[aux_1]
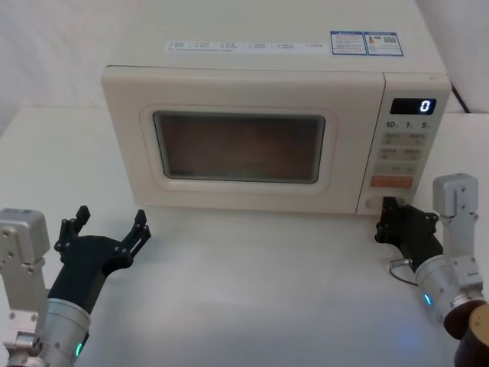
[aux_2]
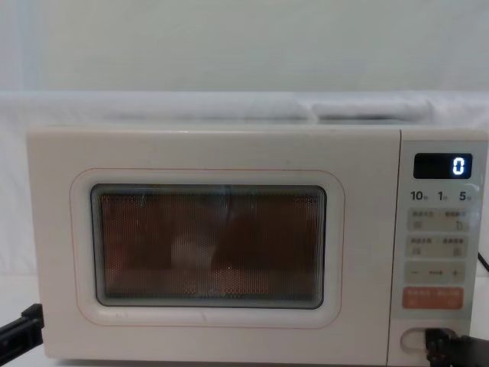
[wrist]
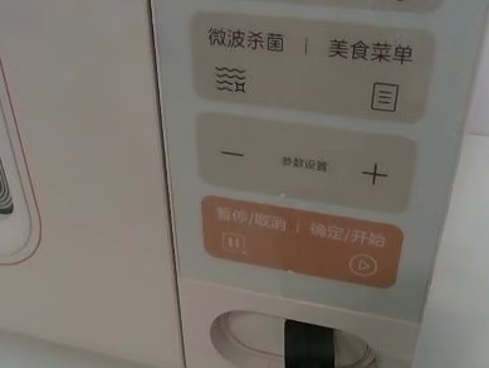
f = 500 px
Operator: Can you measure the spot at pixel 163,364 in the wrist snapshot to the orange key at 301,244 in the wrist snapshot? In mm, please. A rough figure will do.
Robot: Approximately 87mm.
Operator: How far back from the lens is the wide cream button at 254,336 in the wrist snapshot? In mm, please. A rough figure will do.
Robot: Approximately 183mm.
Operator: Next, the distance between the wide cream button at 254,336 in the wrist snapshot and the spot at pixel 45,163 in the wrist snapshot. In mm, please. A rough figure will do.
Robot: Approximately 94mm.
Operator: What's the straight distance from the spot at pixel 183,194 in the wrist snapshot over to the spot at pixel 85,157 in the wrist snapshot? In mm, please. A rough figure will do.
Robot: Approximately 33mm.
